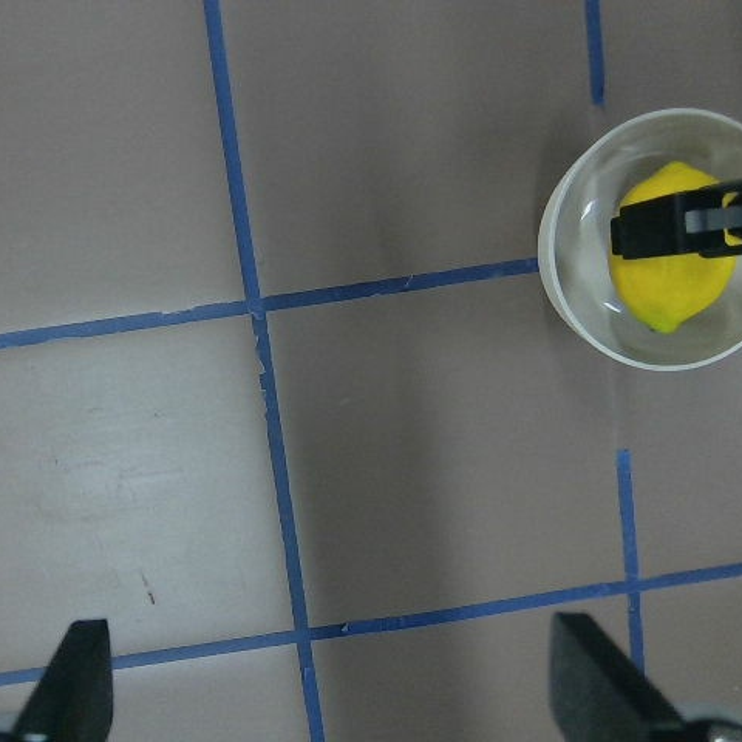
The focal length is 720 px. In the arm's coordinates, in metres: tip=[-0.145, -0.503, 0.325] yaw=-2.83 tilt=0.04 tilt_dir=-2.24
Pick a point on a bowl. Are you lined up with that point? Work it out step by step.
Bowl: pixel (707, 139)
Going straight down, the gripper lands at: (274, 414)
Error right in the picture ≈ 0.259 m
Error up in the picture ≈ 0.167 m
Picture right, in the arm's axes = (cos(yaw), sin(yaw)) = (cos(-2.83), sin(-2.83)) = (-0.952, -0.307)
Picture up, in the arm's axes = (-sin(yaw), cos(yaw)) = (0.307, -0.952)
Move = error right × picture right + error up × picture up = 0.259 × (-0.952, -0.307) + 0.167 × (0.307, -0.952) = (-0.195, -0.238) m
Target = tip + move = (-0.145, -0.503) + (-0.195, -0.238) = (-0.340, -0.741) m
Length of the move = √((-0.195)² + (-0.238)²) = 0.308 m
Lined up (within 0.02 m)? 0.308 ≥ 0.02, so no
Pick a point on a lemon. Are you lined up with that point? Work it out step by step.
Lemon: pixel (665, 289)
Going straight down, the gripper lands at: (274, 414)
Error right in the picture ≈ 0.232 m
Error up in the picture ≈ 0.079 m
Picture right, in the arm's axes = (cos(yaw), sin(yaw)) = (cos(-2.83), sin(-2.83)) = (-0.952, -0.307)
Picture up, in the arm's axes = (-sin(yaw), cos(yaw)) = (0.307, -0.952)
Move = error right × picture right + error up × picture up = 0.232 × (-0.952, -0.307) + 0.079 × (0.307, -0.952) = (-0.197, -0.146) m
Target = tip + move = (-0.145, -0.503) + (-0.197, -0.146) = (-0.342, -0.649) m
Length of the move = √((-0.197)² + (-0.146)²) = 0.245 m
Lined up (within 0.02 m)? 0.245 ≥ 0.02, so no
